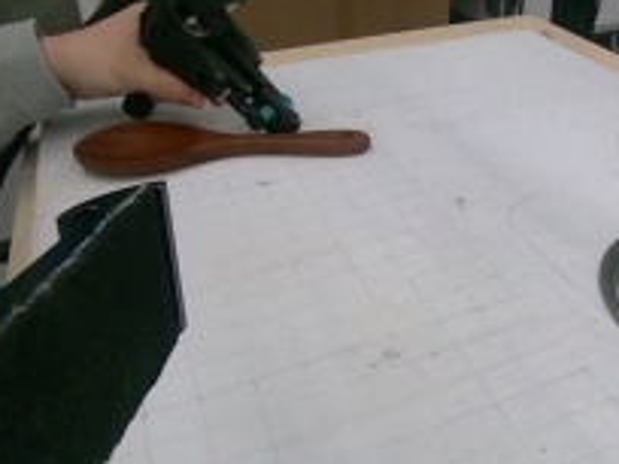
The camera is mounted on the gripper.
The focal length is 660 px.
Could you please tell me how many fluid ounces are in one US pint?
16 fluid ounces
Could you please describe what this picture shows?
A hand holds a dark mechanical device by the handle of a brown wooden spoon on a white table with faint grid lines, with a dark gripper jaw at the lower left and part of a grey rounded object at the right edge.
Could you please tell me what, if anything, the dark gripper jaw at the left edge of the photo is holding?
The jaw at the left edge doesn't appear to be holding anything.
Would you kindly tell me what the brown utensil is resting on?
It is resting on a white tabletop with faint grid lines.
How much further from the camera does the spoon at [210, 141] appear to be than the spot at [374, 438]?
about 0.232 m
